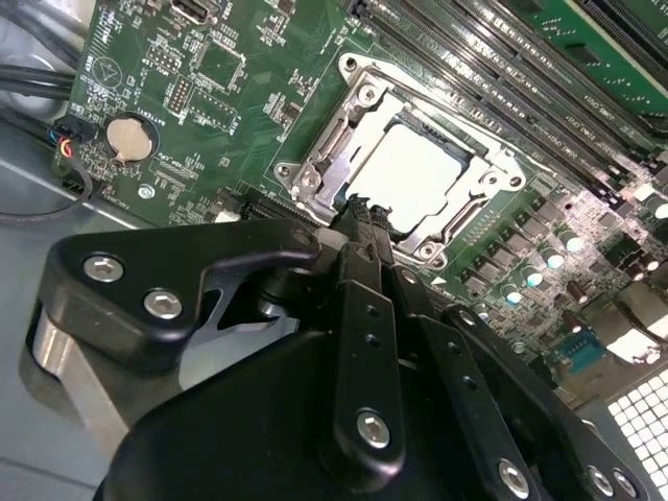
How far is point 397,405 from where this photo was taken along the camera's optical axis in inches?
2.70

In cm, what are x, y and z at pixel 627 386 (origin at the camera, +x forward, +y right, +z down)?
(21.8, 15.8, 7.4)

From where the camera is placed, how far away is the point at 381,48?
0.543 ft

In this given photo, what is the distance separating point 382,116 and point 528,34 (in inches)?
2.48

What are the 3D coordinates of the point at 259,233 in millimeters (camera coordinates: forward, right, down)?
(102, -18, -4)

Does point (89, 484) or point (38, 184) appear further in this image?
point (38, 184)

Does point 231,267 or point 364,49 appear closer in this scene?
point 231,267

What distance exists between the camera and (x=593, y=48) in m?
0.141

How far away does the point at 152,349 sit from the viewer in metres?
0.065

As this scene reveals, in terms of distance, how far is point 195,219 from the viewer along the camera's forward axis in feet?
0.693

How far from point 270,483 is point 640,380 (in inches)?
9.29

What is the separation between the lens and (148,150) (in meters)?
0.186

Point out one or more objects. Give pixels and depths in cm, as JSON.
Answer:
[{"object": "cpu cover", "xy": [360, 116], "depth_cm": 17.7}, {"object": "board", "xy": [158, 63], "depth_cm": 17.1}]

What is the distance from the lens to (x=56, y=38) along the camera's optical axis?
0.594 feet

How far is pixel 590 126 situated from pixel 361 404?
0.174m

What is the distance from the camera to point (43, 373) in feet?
0.245

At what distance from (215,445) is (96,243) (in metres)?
0.042

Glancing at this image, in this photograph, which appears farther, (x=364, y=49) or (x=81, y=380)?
(x=364, y=49)
